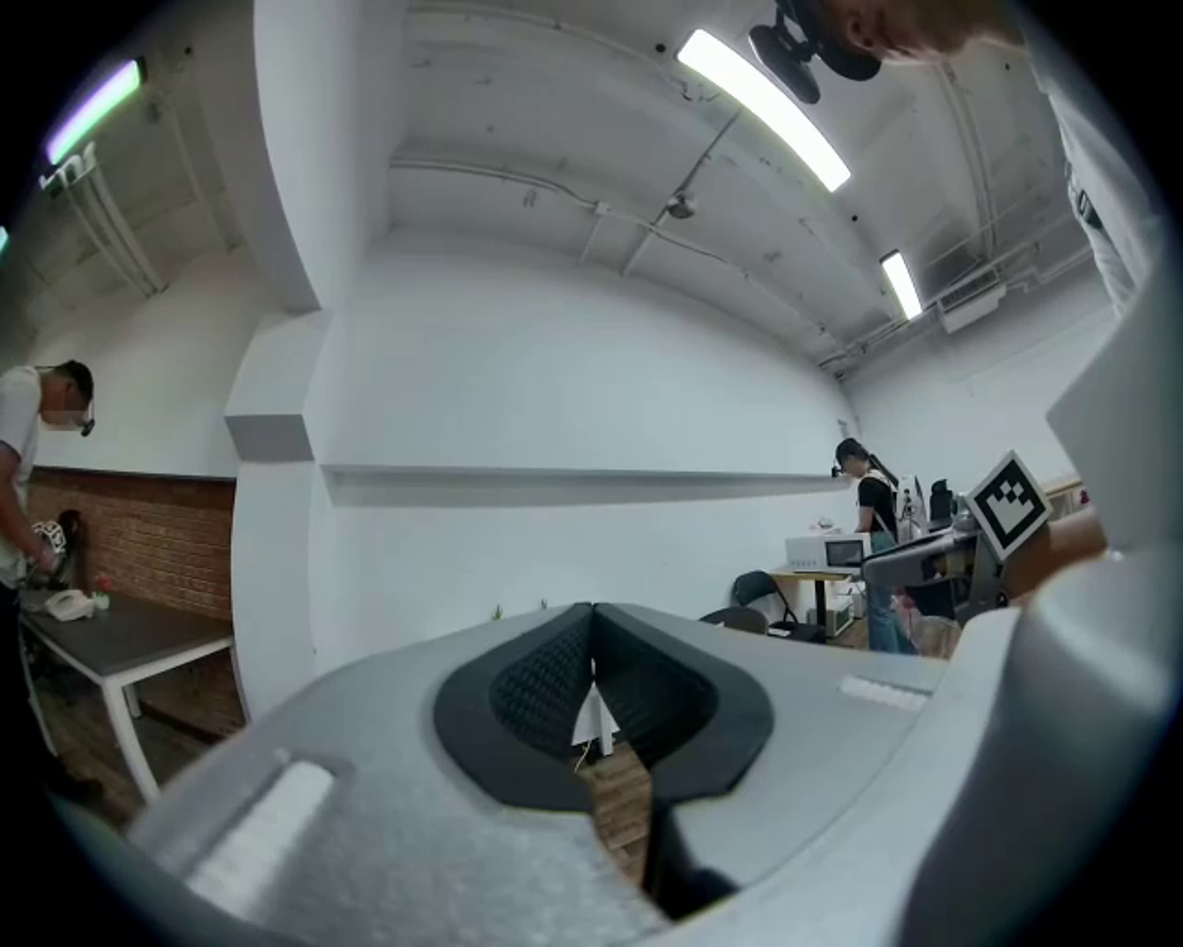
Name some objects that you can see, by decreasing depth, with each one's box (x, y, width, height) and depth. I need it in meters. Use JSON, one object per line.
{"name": "black folding chair", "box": [732, 572, 94, 72], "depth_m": 1.709}
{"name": "white microwave", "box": [786, 533, 86, 42], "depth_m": 1.584}
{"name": "black folding chair", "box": [699, 607, 70, 27], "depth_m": 1.396}

